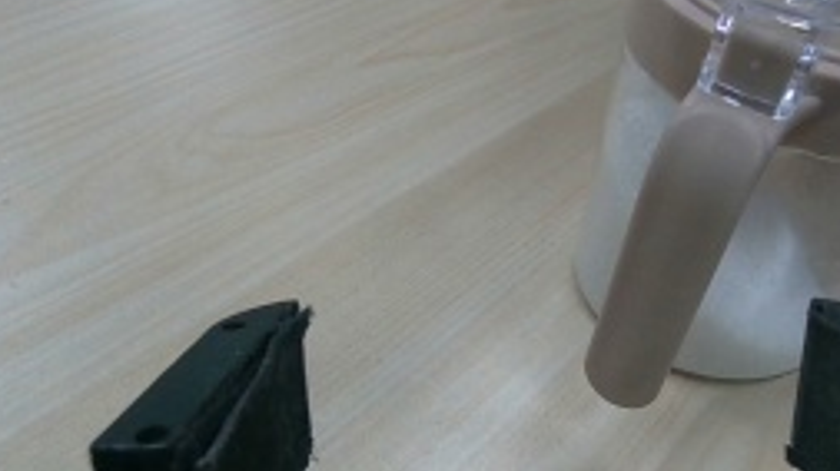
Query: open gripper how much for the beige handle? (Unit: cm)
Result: 1.8 cm.
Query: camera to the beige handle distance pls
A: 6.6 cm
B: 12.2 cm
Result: B
